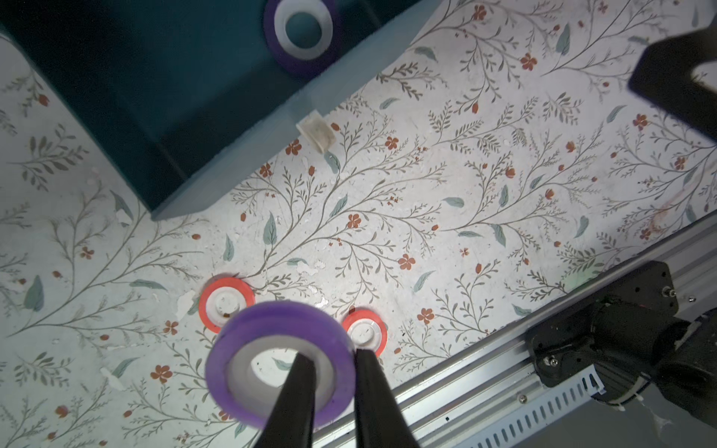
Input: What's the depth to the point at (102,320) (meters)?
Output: 0.246 m
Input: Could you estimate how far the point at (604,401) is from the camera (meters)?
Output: 0.322 m
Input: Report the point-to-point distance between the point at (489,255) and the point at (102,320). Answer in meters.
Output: 0.409 m
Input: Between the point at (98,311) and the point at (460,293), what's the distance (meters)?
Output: 0.376 m
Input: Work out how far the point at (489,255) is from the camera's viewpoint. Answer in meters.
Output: 0.286 m
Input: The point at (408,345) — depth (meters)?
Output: 0.284 m
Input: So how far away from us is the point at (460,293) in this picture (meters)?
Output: 0.286 m
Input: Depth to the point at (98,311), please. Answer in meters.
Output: 0.245 m
